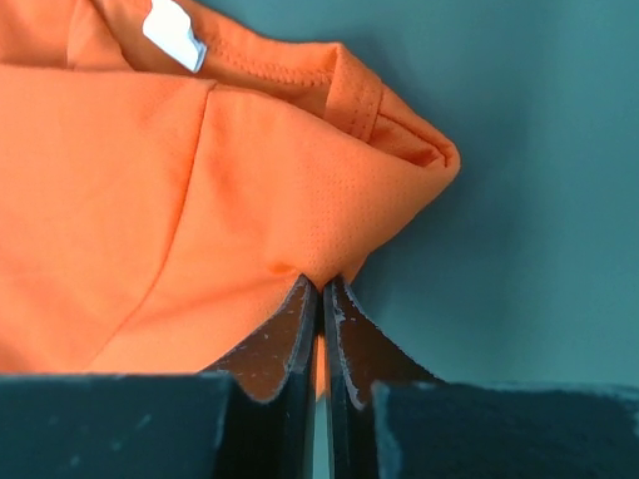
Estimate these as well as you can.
Can I get the width of the white label?
Close to 1.5 cm.
Find the distance between the shirt and the camera.
Somewhere near 17.7 cm.
The white label is how far from the camera?
Approximately 16.7 cm.
